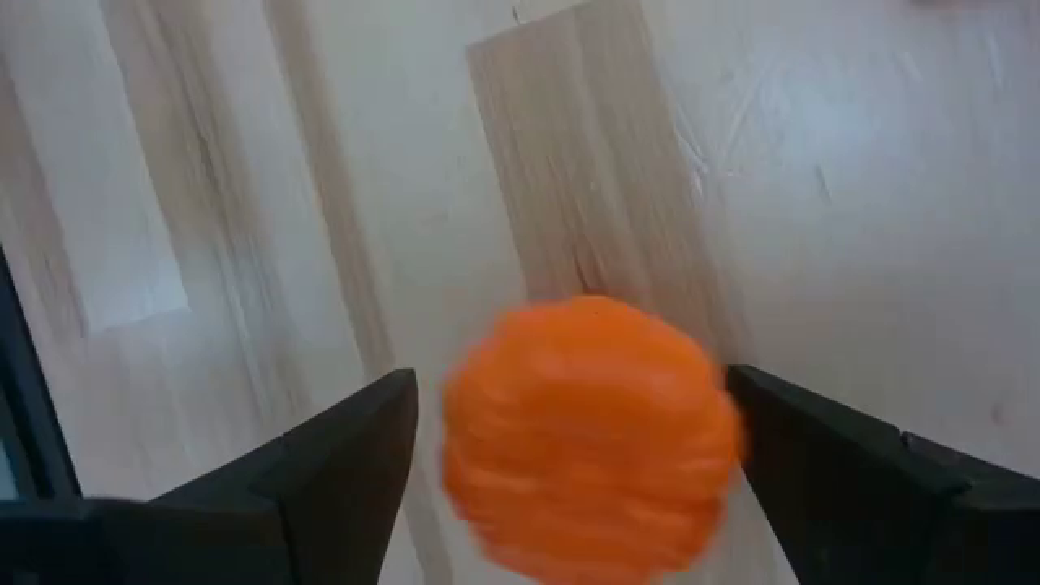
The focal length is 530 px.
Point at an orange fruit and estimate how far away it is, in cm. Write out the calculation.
Location: (589, 436)
Edge pixels: (444, 440), (743, 440)
Span in pixels = 743 - 444 = 299 px
Physical span ~ 5.0 cm
Distance = focal length * physical span / span in pixels = 530 * 5.0 / 299 = 8.9 cm
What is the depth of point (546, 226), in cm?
11.4
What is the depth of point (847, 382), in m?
0.106
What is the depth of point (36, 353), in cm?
14.7
